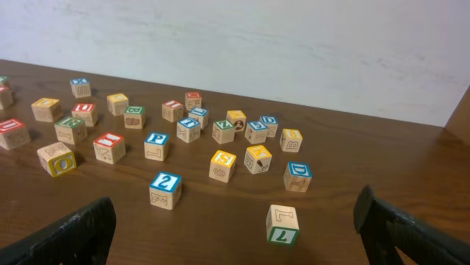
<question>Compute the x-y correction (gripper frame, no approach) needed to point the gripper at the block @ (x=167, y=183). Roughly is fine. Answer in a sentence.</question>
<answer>It's 79 millimeters left and 103 millimeters down in the gripper's frame.</answer>
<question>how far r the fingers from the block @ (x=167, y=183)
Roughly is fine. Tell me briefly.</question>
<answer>It's 206 millimeters.</answer>
